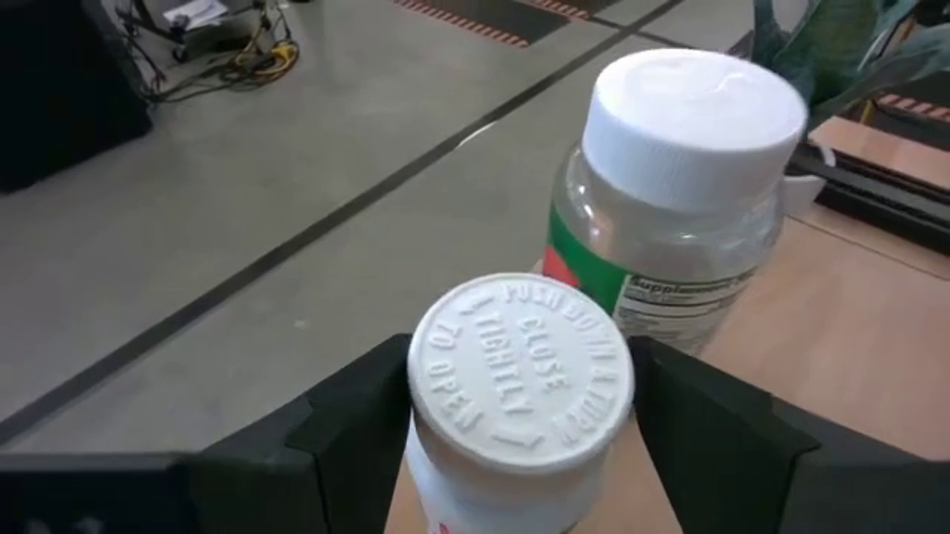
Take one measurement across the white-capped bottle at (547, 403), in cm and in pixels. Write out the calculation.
Actual span ≈ 3.8 cm
Edge pixels: (413, 403), (631, 403)
Span in pixels = 631 - 413 = 218 px
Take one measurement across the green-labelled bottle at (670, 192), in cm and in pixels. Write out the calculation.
Actual span ≈ 5.8 cm
Edge pixels: (566, 160), (780, 226)
Span in pixels = √((780 - 566)² + (226 - 160)²) = 224 px
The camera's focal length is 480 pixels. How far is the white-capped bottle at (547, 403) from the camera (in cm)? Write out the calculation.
Distance = focal length · actual span / span in pixels = 480 · 3.8 / 218 = 8.4 cm
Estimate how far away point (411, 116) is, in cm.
212.9
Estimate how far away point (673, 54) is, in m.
0.12
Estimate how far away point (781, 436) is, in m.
0.06
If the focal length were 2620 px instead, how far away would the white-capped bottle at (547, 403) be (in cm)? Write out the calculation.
Distance = focal length · actual span / span in pixels = 2620 · 3.8 / 218 = 45.7 cm
